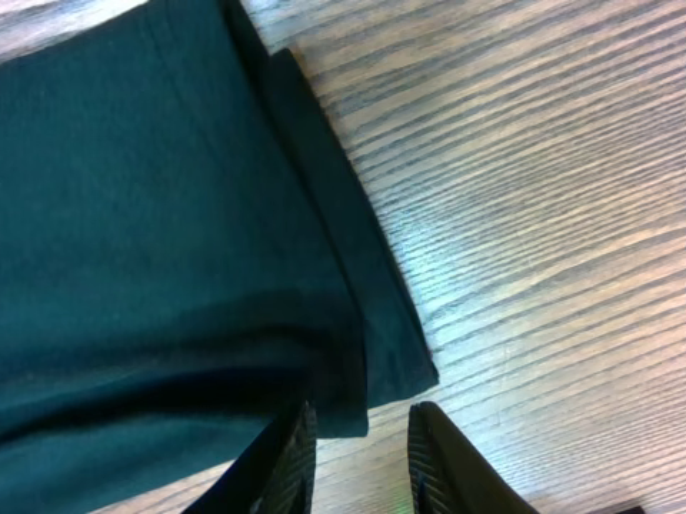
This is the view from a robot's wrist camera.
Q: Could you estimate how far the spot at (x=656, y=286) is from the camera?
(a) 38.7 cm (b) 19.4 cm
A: b
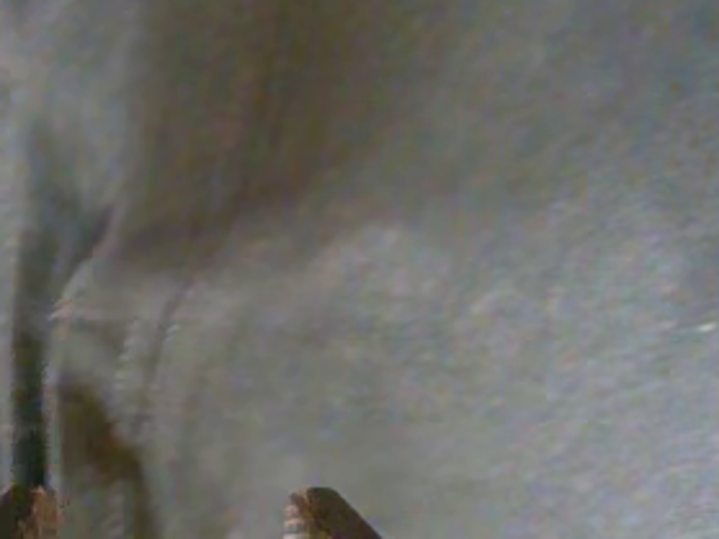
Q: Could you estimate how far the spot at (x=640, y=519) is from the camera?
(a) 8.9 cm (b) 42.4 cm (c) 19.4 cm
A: c
